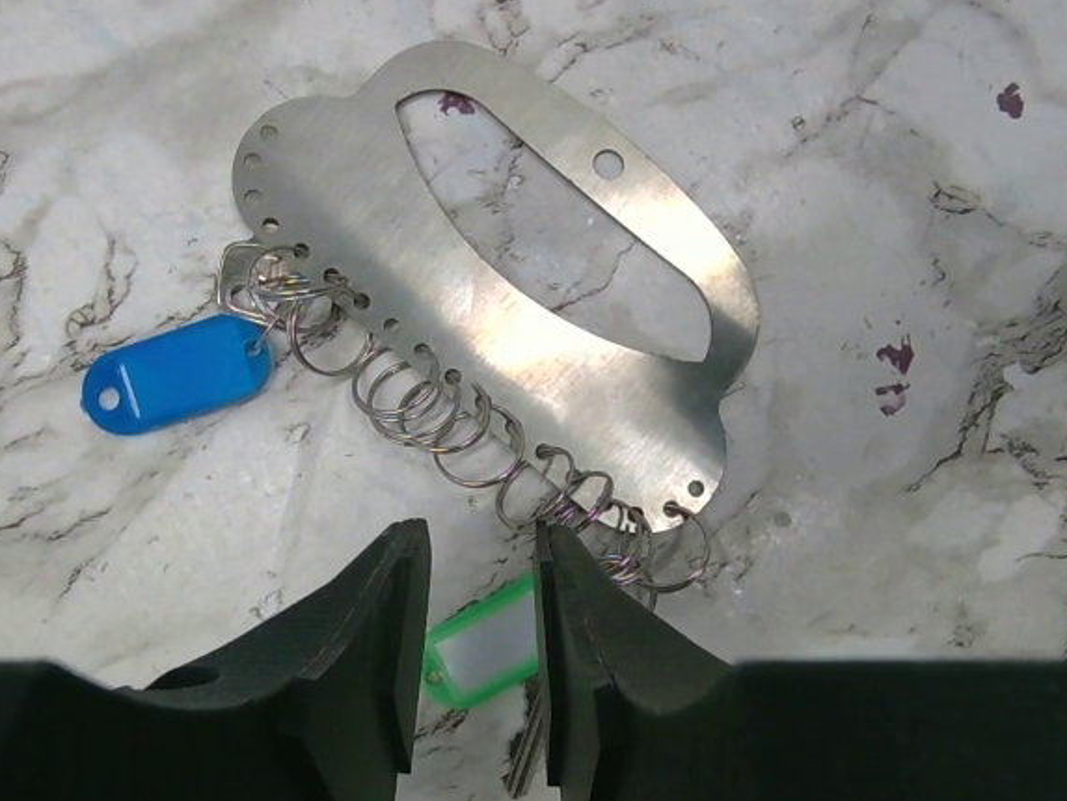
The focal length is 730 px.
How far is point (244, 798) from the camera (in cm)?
5.5
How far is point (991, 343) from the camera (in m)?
0.196
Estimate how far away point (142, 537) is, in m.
0.185
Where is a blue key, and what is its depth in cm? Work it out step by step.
Position in the image: (203, 366)
Edge pixels: (82, 407), (266, 345)
Size in the image = √((266 − 82)² + (407 − 345)²) = 194 px
Physical size ≈ 4.9 cm
Distance from the camera = focal length × physical size / size in the image = 730 × 4.9 / 194 = 18.4 cm
